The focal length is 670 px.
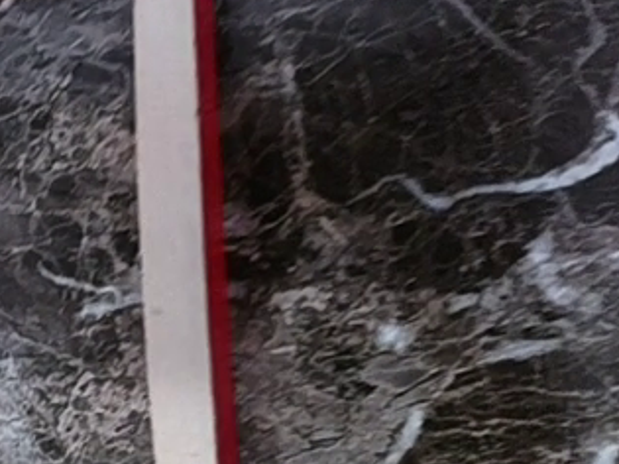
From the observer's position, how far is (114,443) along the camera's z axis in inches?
6.93

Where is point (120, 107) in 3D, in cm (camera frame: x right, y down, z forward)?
(-5.3, -3.5, 18.1)

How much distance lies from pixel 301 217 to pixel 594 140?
8.0cm

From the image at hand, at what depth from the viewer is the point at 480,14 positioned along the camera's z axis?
170 millimetres

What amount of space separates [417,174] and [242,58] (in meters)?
0.06

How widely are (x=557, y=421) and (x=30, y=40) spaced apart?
7.26 inches

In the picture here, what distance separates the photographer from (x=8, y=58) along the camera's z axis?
18.7 centimetres

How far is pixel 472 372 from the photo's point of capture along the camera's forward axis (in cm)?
16.6

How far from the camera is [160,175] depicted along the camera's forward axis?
0.528 ft

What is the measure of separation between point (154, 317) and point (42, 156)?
64 millimetres

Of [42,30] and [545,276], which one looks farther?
[42,30]

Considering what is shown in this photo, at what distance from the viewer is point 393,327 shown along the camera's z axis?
169 mm

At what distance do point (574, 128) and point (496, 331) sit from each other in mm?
56

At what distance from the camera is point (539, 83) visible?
0.17 meters

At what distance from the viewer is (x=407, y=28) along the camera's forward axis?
0.566ft

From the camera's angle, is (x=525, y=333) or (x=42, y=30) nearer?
(x=525, y=333)

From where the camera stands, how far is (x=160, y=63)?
163 millimetres

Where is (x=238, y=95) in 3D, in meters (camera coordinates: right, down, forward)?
(-0.019, -0.037, 0.177)

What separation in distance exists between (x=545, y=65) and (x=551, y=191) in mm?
33

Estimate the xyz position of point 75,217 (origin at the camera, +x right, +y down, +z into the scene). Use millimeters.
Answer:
(-65, -4, 181)
